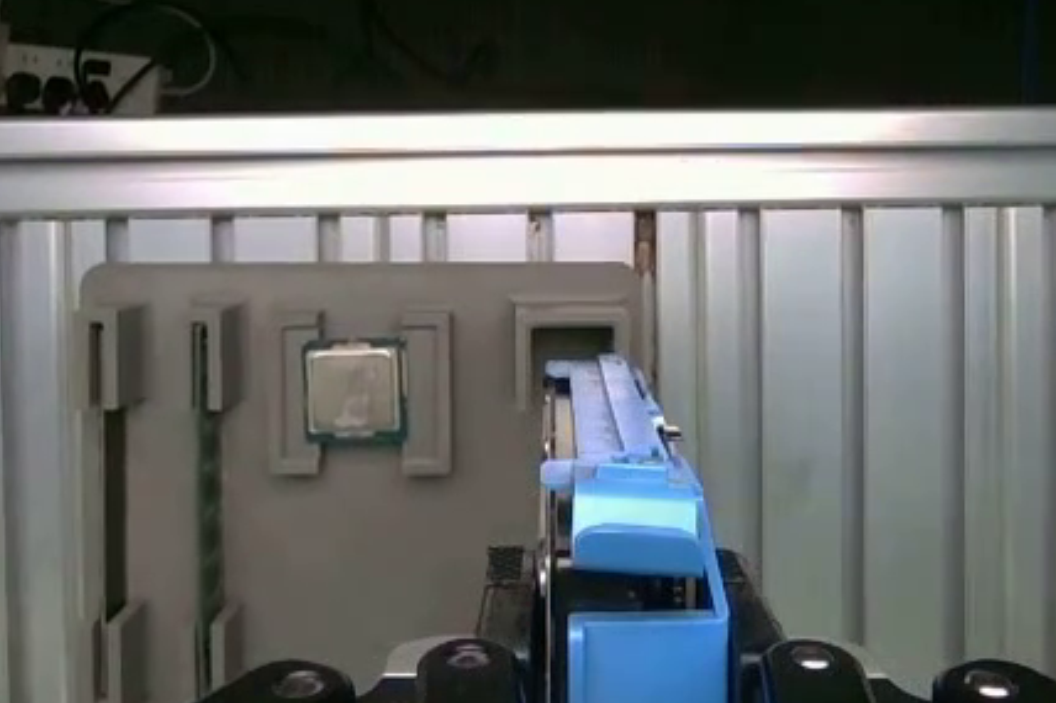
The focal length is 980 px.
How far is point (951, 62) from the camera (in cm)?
123.8
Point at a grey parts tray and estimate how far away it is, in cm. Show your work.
Position in the image: (309, 442)
Endpoints: (355, 265), (355, 677)
Size in pixels = 677 - 265 = 412 px
Actual size ≈ 15.4 cm
Distance from the camera = focal length × actual size / size in pixels = 980 × 15.4 / 412 = 36.6 cm
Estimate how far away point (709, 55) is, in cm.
122.4
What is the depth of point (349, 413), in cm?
34.9
